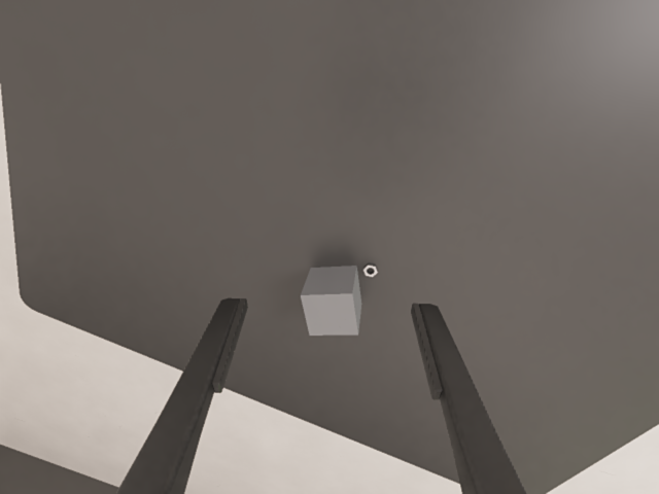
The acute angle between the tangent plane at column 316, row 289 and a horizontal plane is 89 degrees.
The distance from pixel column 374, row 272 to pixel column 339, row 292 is 0.041 metres.
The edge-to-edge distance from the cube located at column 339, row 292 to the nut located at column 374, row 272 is 0.006 metres.
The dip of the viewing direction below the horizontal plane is 60 degrees.
